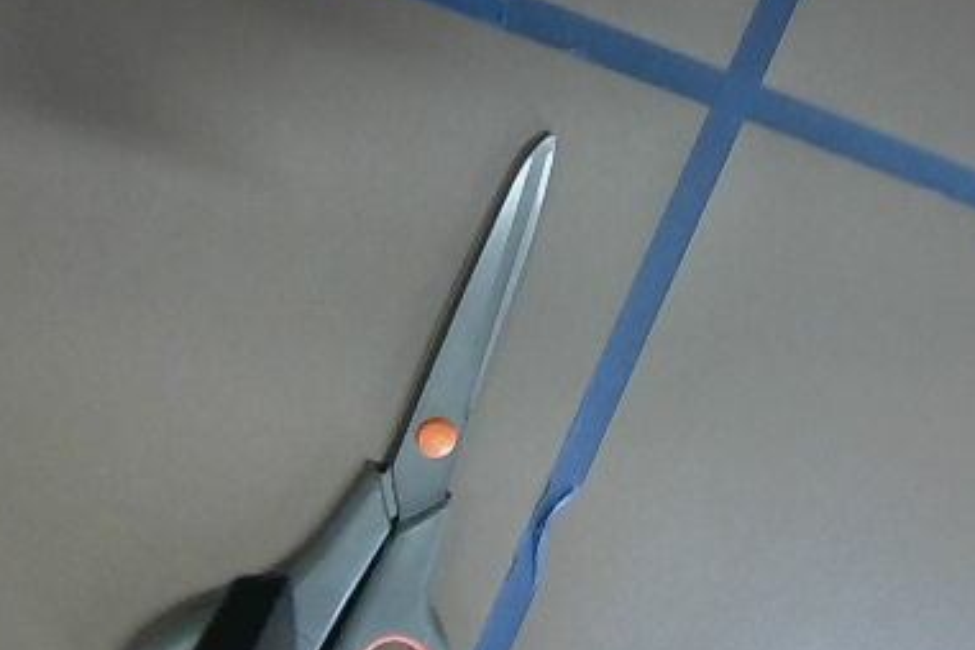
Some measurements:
The off-center distance of the scissors at [359, 587] from the gripper centerline is 64 millimeters left.
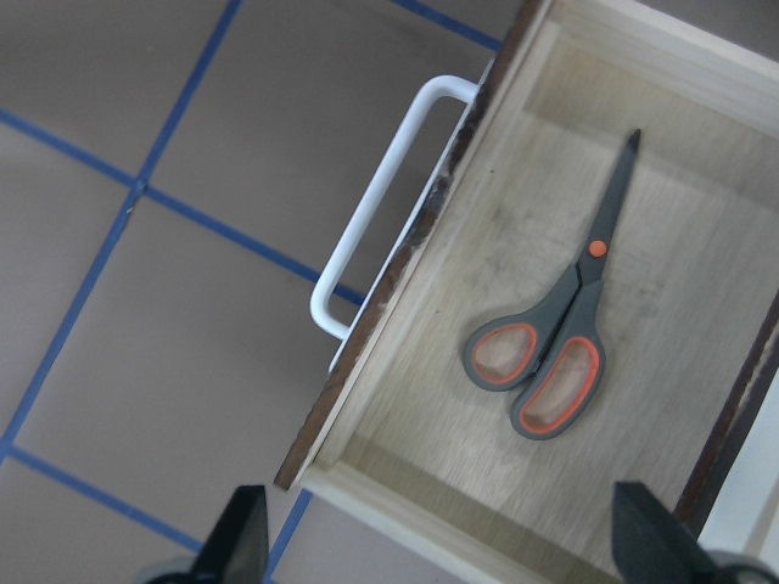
The off-center distance of the scissors at [548, 343] from the gripper centerline is 81 millimeters right.
